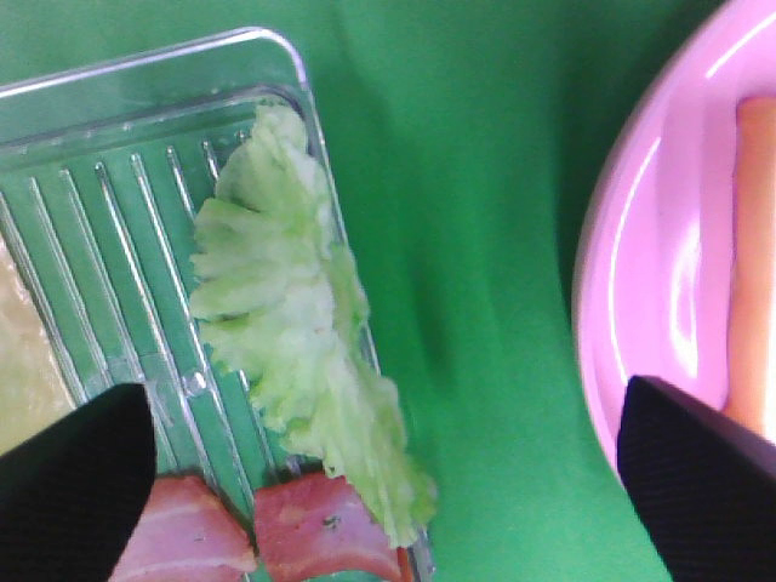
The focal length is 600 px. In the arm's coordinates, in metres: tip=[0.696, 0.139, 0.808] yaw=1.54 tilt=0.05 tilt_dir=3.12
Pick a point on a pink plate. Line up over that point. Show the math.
Pink plate: at (656, 247)
Where the gripper would land: (382, 290)
Error right in the picture ~ 0.081 m
Error up in the picture ~ 0.019 m
Picture right, in the arm's axes = (cos(yaw), sin(yaw)) = (cos(1.54), sin(1.54)) = (0.031, 1.000)
Picture up, in the arm's axes = (-sin(yaw), cos(yaw)) = (-1.000, 0.031)
Move = error right * picture right + error up * picture up = 0.081 * (0.031, 1.000) + 0.019 * (-1.000, 0.031) = (-0.016, 0.082) m
Goal = tip + move = (0.696, 0.139) + (-0.016, 0.082) = (0.680, 0.221) m
Distance to move = sqrt((-0.016)**2 + 0.082**2) = 0.084 m
Already lined up (within 0.02 m)? 0.084 >= 0.02, so no
